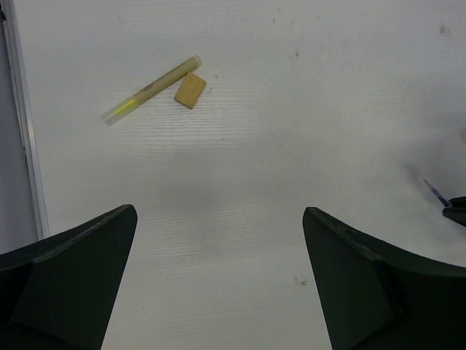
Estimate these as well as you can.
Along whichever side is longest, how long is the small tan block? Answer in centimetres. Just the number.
3.4
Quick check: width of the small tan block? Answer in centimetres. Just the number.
2.3
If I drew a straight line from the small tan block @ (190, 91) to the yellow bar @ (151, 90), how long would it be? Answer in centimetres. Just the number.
4.0
